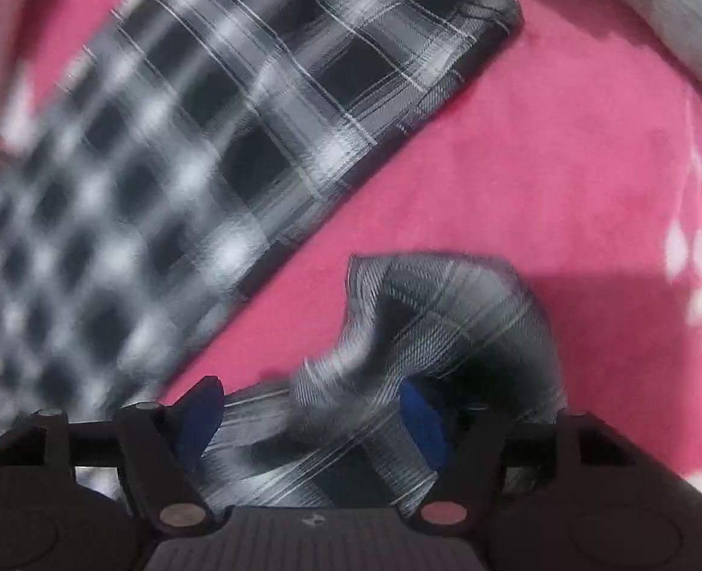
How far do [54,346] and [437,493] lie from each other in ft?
0.86

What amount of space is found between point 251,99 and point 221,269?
8.5 centimetres

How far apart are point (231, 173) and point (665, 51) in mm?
212

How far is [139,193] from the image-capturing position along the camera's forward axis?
0.22 metres

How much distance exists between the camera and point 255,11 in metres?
0.21

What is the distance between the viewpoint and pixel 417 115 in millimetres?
177

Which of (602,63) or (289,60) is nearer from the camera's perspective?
(602,63)

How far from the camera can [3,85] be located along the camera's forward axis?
26.9cm

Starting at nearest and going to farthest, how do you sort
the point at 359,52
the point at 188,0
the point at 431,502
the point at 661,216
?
1. the point at 431,502
2. the point at 661,216
3. the point at 359,52
4. the point at 188,0

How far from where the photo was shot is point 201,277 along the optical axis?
0.20 meters

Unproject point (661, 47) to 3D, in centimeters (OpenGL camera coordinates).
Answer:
(13.8, 10.2, -13.9)

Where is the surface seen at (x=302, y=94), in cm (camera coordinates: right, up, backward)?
(-2.2, 8.9, -19.4)

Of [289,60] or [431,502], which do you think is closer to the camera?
[431,502]

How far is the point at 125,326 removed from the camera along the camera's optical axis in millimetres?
215

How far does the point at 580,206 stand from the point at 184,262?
178 millimetres

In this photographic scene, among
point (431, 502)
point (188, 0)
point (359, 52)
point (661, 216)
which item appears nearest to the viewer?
point (431, 502)

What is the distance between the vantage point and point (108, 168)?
9.09 inches

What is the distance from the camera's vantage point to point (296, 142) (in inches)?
7.60

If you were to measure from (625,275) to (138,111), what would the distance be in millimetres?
262

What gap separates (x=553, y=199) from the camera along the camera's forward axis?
6.24 inches

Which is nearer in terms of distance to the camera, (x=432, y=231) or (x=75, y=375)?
(x=432, y=231)

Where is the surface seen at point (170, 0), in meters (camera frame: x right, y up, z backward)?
(-0.112, 0.183, -0.226)

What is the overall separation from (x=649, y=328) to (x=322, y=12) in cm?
20.6
